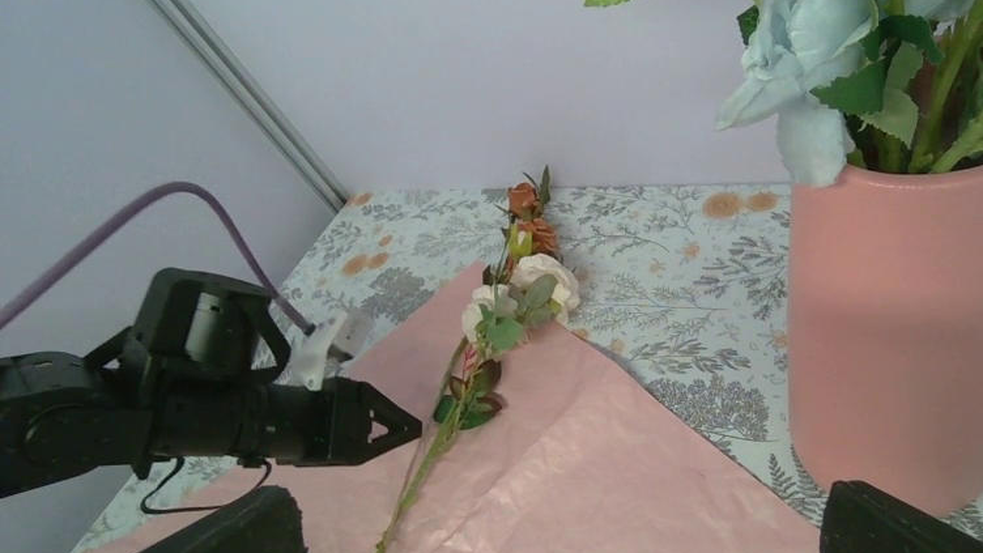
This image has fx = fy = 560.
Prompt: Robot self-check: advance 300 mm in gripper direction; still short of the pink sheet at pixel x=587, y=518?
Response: No

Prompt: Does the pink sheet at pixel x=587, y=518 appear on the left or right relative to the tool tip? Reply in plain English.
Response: In the photo, the pink sheet at pixel x=587, y=518 is found to the right of the gripper.

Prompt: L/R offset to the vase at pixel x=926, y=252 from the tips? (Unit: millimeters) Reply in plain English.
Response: Taken left-right from the claw, the vase at pixel x=926, y=252 is located 125 mm to the right.

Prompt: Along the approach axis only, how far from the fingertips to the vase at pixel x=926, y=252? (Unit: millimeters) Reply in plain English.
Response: The remaining forward travel before the fingers are even with the vase at pixel x=926, y=252 is 117 mm.

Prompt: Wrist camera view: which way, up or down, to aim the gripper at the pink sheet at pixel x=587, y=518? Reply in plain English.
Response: To face the pink sheet at pixel x=587, y=518 head-on, the arm should shift in its camera frame down.

